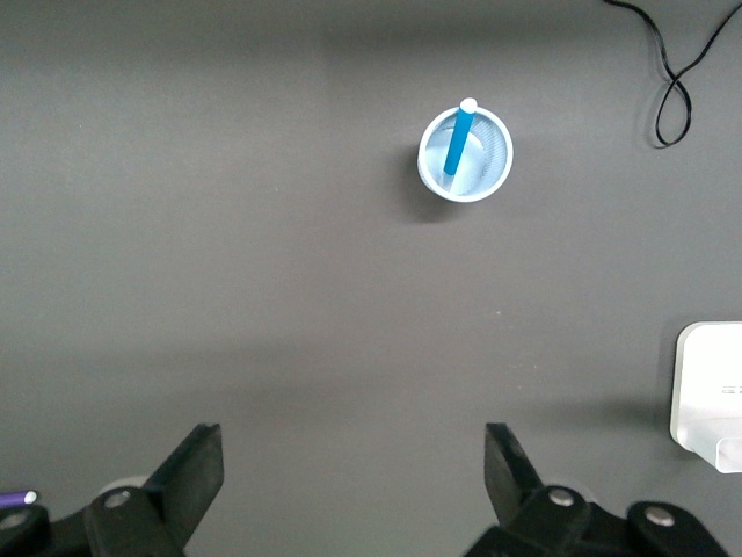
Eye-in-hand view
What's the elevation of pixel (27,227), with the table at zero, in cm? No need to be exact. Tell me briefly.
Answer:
It's 0 centimeters up.
